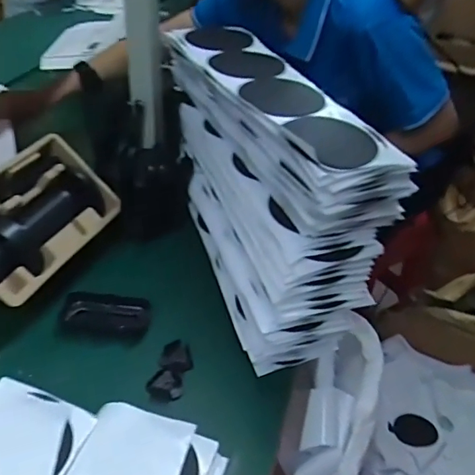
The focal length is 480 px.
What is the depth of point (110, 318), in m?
0.613
